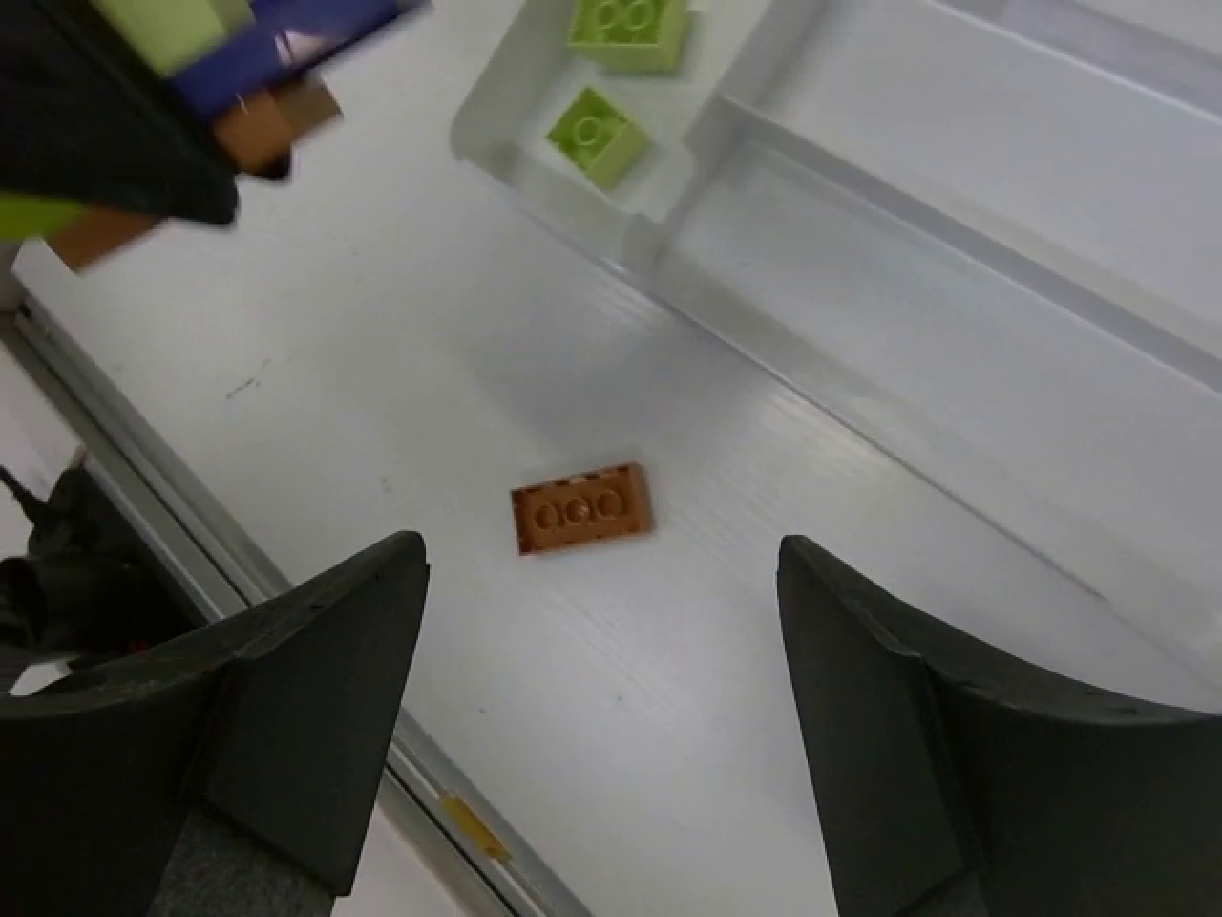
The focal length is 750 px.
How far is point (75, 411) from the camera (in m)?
0.509
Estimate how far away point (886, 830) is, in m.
0.086
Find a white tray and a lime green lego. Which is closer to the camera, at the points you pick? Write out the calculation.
White tray: pixel (1024, 352), depth ≈ 27.7 cm
Lime green lego: pixel (617, 33), depth ≈ 33.7 cm
Comparison: 27.7 < 33.7
Answer: white tray
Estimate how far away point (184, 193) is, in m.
0.150
